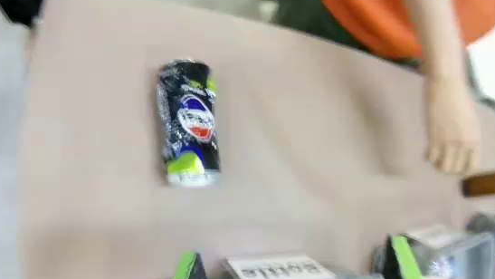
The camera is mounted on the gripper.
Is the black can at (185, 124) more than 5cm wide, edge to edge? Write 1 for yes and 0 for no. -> 1
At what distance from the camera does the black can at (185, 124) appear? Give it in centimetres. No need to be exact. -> 33cm
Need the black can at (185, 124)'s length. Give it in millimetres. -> 134mm
